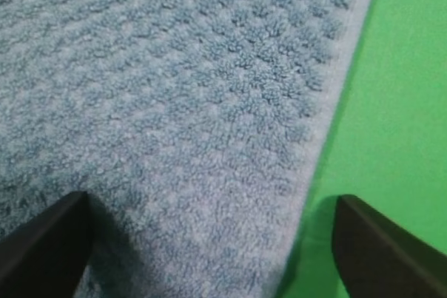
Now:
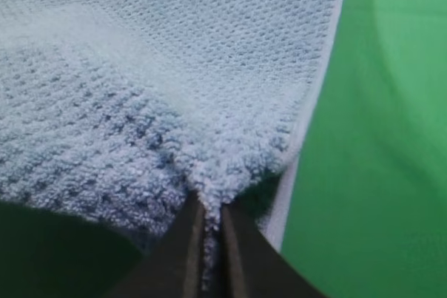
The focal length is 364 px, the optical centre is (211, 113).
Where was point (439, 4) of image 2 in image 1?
out of view
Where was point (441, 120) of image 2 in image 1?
out of view
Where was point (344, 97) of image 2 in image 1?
out of view
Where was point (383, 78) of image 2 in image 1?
out of view
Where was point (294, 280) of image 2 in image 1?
on the gripper
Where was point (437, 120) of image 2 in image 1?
out of view
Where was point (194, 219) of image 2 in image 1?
on the gripper
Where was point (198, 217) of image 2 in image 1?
on the gripper
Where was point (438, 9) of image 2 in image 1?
out of view
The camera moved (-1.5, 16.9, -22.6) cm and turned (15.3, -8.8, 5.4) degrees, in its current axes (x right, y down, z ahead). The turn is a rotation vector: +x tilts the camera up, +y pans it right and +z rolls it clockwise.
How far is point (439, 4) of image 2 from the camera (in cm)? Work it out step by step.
Match in image 1: out of view, so can't triangulate
Estimated depth ≈ 30.0 cm
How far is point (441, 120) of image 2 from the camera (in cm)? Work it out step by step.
Match in image 1: out of view, so can't triangulate
Estimated depth ≈ 28.1 cm
